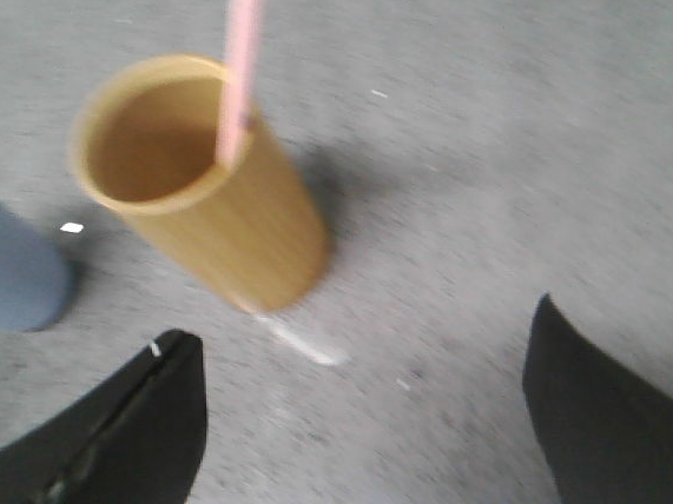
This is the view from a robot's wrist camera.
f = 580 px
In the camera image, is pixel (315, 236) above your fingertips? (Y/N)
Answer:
Y.
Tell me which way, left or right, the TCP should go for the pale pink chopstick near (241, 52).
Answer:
left
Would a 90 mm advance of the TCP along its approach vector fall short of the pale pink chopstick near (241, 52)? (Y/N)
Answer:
Y.
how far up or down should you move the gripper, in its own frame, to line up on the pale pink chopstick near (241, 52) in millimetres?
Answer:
50 up
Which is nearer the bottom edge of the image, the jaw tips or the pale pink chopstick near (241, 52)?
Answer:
The jaw tips.
